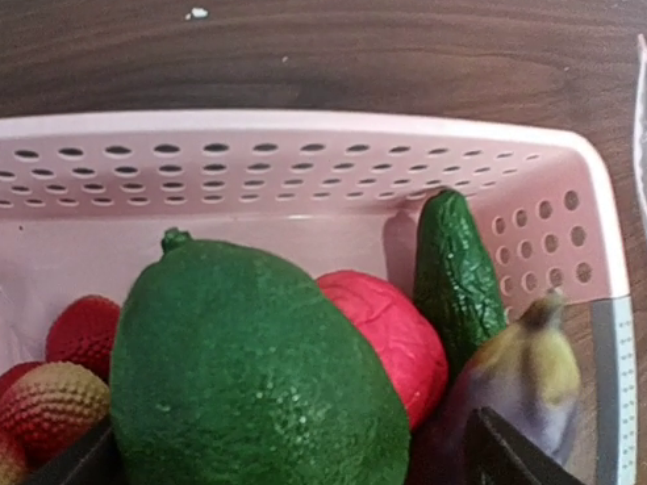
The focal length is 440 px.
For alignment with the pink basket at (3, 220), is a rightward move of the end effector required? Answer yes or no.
No

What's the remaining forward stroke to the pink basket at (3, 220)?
88 mm from the fingertips.

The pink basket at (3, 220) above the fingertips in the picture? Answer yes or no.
Yes.

